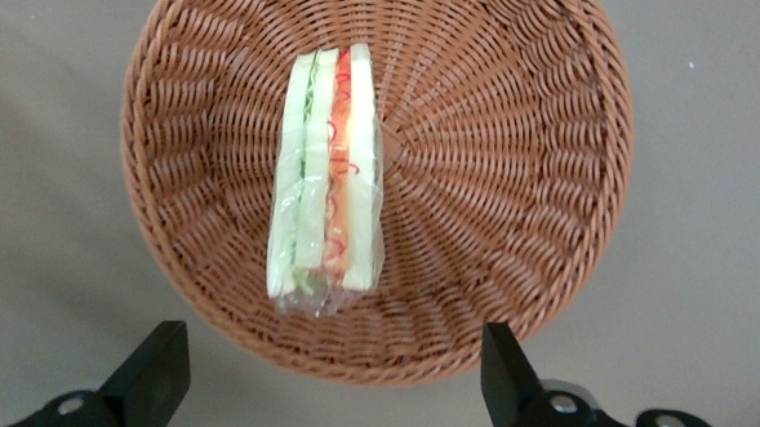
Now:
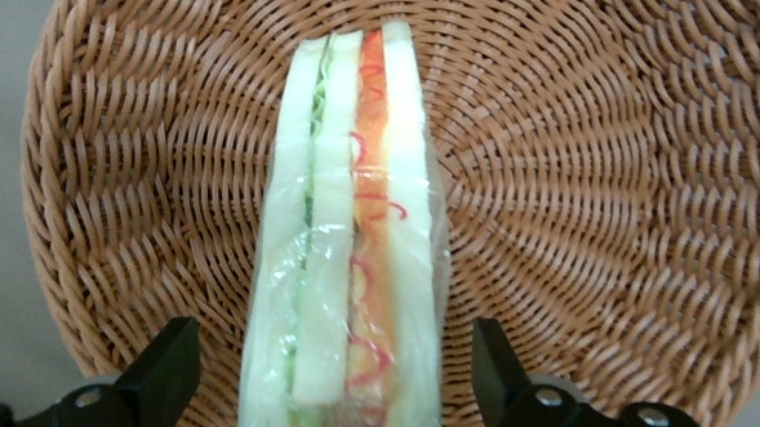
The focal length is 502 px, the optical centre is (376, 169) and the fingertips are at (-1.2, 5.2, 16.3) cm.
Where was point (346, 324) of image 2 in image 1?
[323, 230]
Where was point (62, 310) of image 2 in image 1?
[149, 232]
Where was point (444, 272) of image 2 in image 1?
[381, 204]
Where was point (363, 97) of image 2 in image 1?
[336, 97]
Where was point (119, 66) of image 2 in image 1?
[178, 75]
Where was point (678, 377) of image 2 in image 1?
[544, 273]
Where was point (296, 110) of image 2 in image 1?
[295, 106]
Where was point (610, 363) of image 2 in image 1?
[508, 268]
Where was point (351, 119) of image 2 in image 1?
[328, 112]
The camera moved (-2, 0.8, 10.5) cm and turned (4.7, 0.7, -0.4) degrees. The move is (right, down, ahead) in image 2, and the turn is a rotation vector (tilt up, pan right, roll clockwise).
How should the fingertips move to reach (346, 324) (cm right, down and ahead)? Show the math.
In image 1: (323, 230)
Lens distortion: small
With the camera's turn undone = (323, 230) rotated by (-4.7, -0.7, 0.4) degrees = (315, 272)
Disparity in y = 272 - 324 = -52 px
Pixels from centre = 272 - 169 = 103 px
Depth = (focal length * move down - pixels from centre * move ahead) / disparity = (502 * 0.8 - 103 * 10.5) / (-52) = (401.6 - 1081.5) / (-52) = -679.9 / (-52) = 13.1 cm
Right of the camera = (x - centre x) * depth / focal length = (346 - 376) * 13.1 / 502 = -0.8 cm
Down from the camera = (y - centre y) * depth / focal length = (324 - 169) * 13.1 / 502 = 4.0 cm
From the fingertips = (right, down, depth) - fingertips = (-0.8, 4.0, 13.1) - (-1.2, 5.2, 16.3) = (0.4, -1.2, -3.2) cm
Between the fingers? maybe
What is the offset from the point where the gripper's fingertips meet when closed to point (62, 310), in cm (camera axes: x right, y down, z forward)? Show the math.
In image 1: (149, 232)
Lens distortion: small
With the camera's turn undone = (149, 232) rotated by (-4.7, -0.7, 0.4) degrees = (138, 273)
Disparity in x = 138 - 62 = 76 px
Pixels from centre = 138 - 376 = -238 px
Depth = (focal length * move right - pixels from centre * move ahead) / disparity = (502 * (-2) - (-238) * 10.5) / 76 = (-1004 - (-2499)) / 76 = 1495 / 76 = 19.7 cm
Right of the camera = (x - centre x) * depth / focal length = (62 - 376) * 19.7 / 502 = -12.3 cm
Down from the camera = (y - centre y) * depth / focal length = (310 - 169) * 19.7 / 502 = 5.5 cm
From the fingertips = (right, down, depth) - fingertips = (-12.3, 5.5, 19.7) - (-1.2, 5.2, 16.3) = (-11.1, 0.3, 3.4) cm
Between the fingers? no
